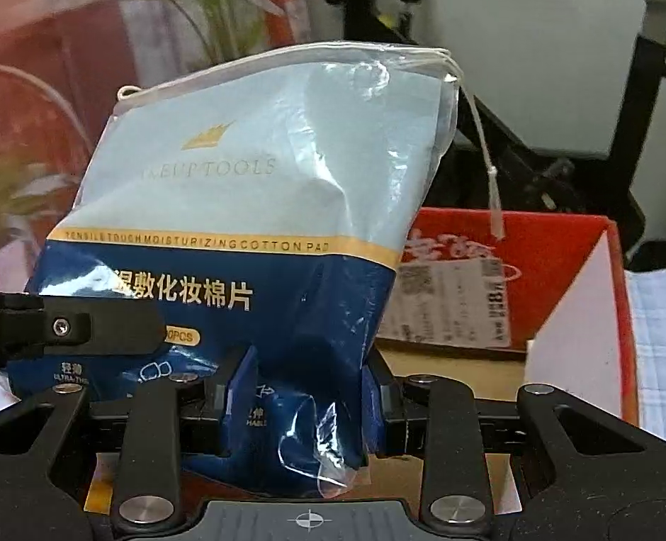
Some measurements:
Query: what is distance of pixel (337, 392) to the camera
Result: Pixel (337, 392) sits about 12.9 centimeters away.
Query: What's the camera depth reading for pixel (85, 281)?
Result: Maybe 17.1 centimeters.
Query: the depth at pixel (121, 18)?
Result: That's 64.1 centimeters.
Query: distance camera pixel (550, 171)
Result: About 76.8 centimeters from the camera.
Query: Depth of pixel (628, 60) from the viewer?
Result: 94.8 centimeters or so.
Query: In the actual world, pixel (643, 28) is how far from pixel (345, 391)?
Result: Roughly 85.9 centimeters in a straight line.
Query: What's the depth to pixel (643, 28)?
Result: 68.7 centimeters or so.
